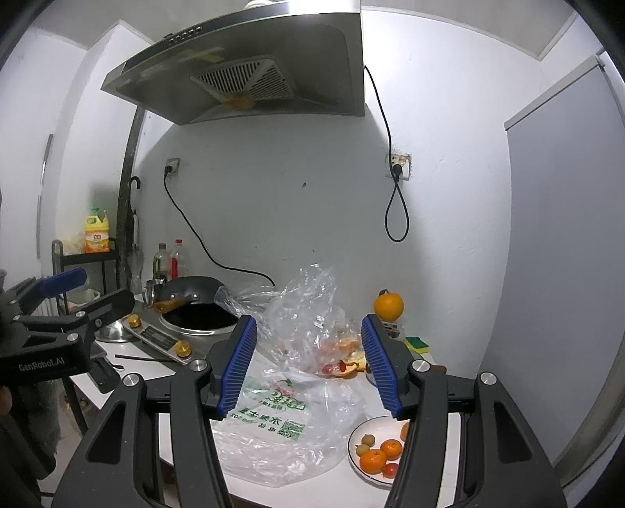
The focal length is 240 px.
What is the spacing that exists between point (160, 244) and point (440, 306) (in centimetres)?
118.2

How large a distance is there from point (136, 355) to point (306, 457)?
51.4 cm

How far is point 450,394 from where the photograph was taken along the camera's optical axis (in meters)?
0.060

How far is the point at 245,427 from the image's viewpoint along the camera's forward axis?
0.362m

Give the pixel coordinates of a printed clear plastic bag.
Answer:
(273, 426)

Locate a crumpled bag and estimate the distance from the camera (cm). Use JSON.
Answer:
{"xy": [305, 312], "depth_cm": 59.4}

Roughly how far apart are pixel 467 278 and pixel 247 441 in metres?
0.847

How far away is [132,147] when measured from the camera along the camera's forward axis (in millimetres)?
939

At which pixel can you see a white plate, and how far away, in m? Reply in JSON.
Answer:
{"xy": [361, 432], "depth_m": 0.350}

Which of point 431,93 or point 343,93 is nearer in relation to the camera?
point 343,93

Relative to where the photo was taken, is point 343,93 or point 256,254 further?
point 256,254

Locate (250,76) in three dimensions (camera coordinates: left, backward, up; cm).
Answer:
(18.8, -60.8, 58.1)

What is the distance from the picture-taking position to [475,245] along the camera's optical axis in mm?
729

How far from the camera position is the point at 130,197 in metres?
1.048

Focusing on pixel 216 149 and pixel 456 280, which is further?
pixel 216 149

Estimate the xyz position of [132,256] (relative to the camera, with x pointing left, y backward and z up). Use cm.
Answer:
(92.7, -102.2, -0.4)

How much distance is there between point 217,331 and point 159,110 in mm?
958

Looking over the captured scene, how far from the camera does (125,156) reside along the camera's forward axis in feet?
3.026

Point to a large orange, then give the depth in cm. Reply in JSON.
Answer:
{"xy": [388, 306], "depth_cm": 69.1}

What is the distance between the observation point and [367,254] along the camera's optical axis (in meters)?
0.822

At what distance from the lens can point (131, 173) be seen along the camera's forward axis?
0.974m
